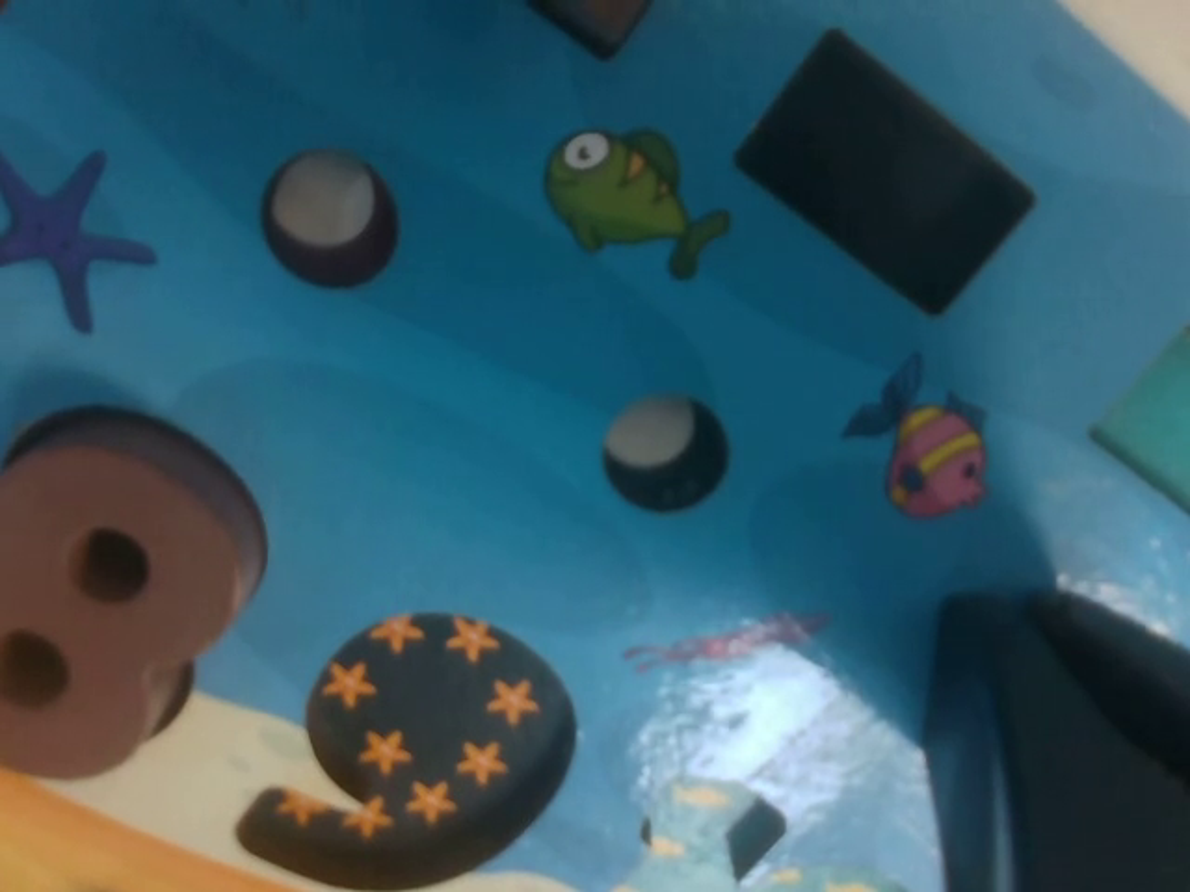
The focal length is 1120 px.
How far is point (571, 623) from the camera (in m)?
0.130
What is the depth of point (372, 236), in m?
0.115
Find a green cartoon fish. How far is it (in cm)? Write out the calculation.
Position in the image: (608, 186)
Edge pixels: (576, 134), (690, 274)
Size in pixels = sqrt((690 - 576)^2 + (274 - 134)^2) = 181 px
True size: about 1.8 cm
Distance = focal length * true size / size in pixels = 1120 * 1.8 / 181 = 11.1 cm
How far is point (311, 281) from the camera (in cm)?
11.6
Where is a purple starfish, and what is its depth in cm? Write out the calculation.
Position in the image: (47, 233)
Edge pixels: (78, 166), (78, 329)
Size in pixels = 329 - 166 = 163 px
True size: about 1.7 cm
Distance = focal length * true size / size in pixels = 1120 * 1.7 / 163 = 11.7 cm
